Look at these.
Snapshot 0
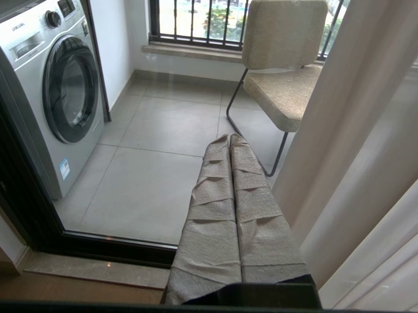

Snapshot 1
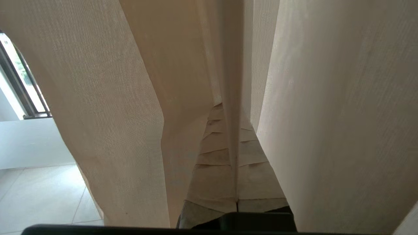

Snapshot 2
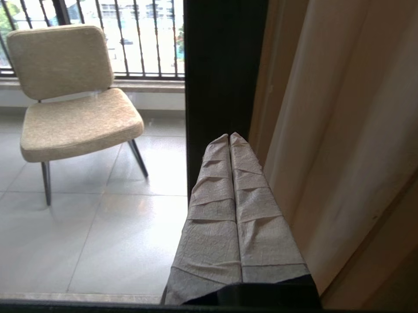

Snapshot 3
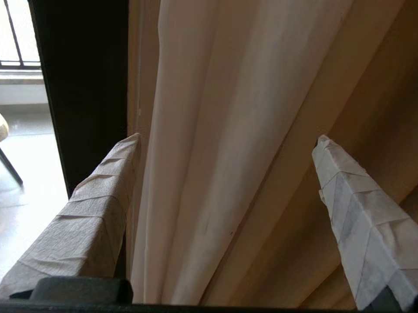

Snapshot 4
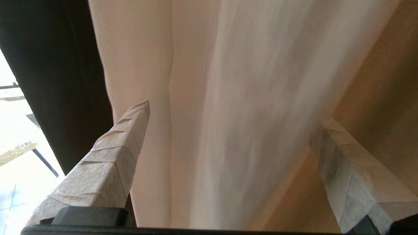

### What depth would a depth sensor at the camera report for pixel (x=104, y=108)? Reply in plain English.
It's roughly 1.2ft from the lens.

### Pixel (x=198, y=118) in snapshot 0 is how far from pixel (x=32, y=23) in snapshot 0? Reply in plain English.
Roughly 3.7ft in a straight line.

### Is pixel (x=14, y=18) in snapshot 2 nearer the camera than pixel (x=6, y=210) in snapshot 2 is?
No.

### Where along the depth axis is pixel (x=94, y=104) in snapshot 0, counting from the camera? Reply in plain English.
Its depth is about 4.8ft.

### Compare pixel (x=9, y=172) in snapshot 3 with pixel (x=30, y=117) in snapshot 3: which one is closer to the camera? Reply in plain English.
Pixel (x=9, y=172) in snapshot 3, I think.

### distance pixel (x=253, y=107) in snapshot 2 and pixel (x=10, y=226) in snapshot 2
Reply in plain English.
5.1ft or so.

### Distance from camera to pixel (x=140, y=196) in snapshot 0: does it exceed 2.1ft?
Yes.

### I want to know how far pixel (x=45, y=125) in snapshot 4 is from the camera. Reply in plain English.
Approximately 1.1ft.

